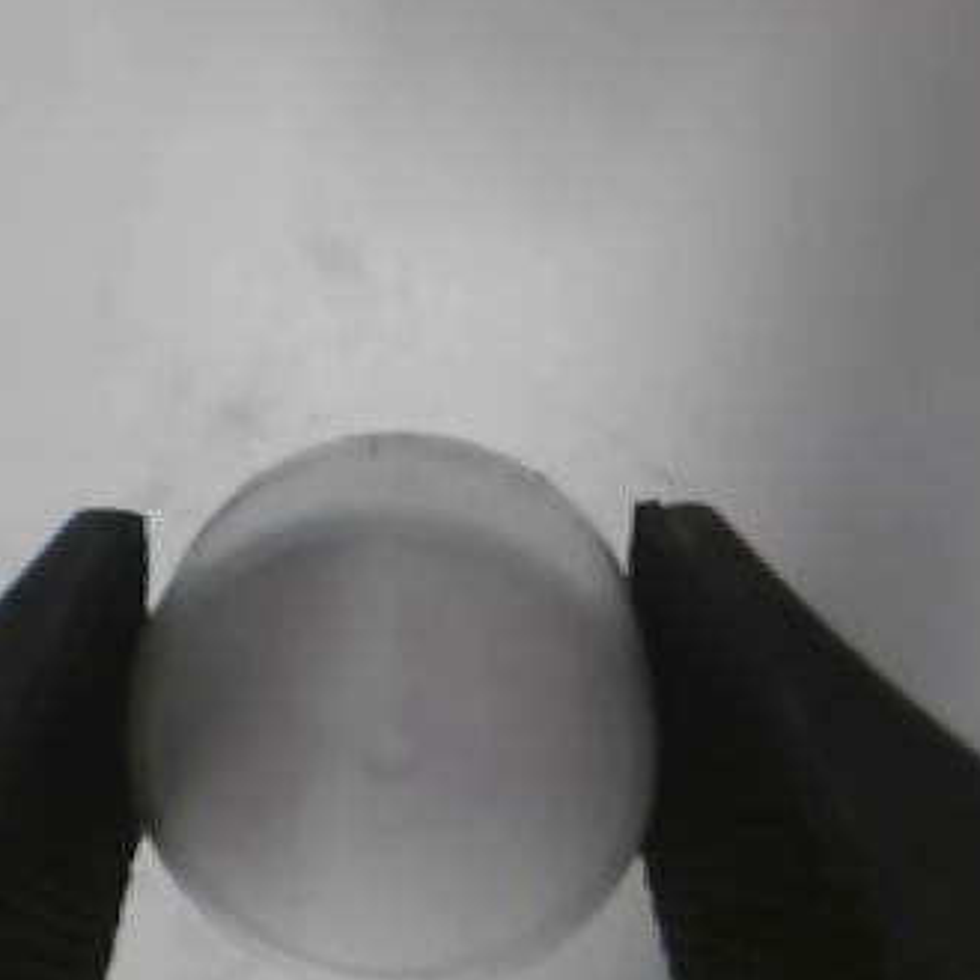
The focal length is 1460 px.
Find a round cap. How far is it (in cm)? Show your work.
Position in the image: (391, 704)
Edge pixels: (393, 436), (393, 978)
Size in the image = 978 - 436 = 542 px
True size ~ 4.1 cm
Depth = focal length * true size / size in the image = 1460 * 4.1 / 542 = 11.0 cm
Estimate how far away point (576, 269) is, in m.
0.223
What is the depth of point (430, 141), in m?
0.220
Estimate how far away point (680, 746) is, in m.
0.102
